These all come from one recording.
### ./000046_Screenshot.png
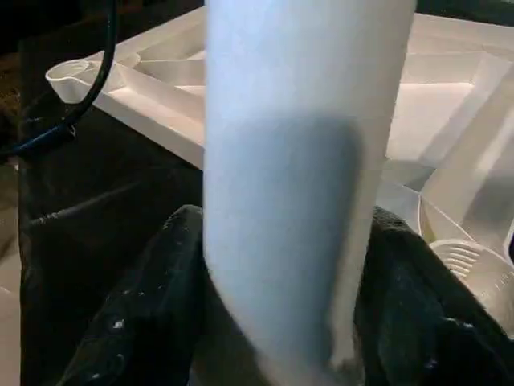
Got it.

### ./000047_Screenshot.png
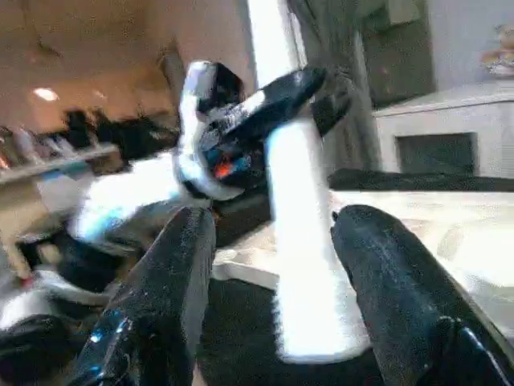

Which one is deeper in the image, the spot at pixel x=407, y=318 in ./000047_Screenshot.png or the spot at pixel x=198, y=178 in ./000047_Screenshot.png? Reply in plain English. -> The spot at pixel x=198, y=178 in ./000047_Screenshot.png, it's more distant.
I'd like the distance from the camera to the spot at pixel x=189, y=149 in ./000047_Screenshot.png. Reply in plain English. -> Somewhere near 242 millimeters.
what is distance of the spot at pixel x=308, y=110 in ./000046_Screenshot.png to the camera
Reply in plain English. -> It's 61 millimeters away.
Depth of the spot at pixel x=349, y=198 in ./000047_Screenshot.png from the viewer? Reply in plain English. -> Approximately 800 millimeters.
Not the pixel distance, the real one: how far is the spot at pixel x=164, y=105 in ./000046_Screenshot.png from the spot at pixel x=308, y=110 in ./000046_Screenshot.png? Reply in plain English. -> Just about 321 millimeters.
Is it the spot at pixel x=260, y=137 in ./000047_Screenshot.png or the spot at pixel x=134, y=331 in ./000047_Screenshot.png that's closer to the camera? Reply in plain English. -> The spot at pixel x=134, y=331 in ./000047_Screenshot.png is in front.
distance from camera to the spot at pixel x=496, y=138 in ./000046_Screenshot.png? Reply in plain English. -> 231 millimeters.
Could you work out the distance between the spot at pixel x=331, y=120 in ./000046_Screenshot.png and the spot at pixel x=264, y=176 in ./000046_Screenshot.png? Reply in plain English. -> Around 17 millimeters, point to point.
